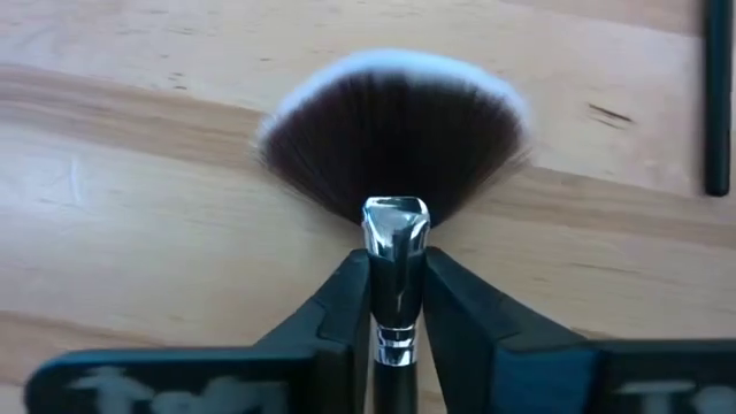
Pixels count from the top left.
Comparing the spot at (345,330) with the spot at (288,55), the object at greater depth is the spot at (288,55).
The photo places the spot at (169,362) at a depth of 3.4 cm.
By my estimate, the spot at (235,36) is 10.4 cm from the camera.
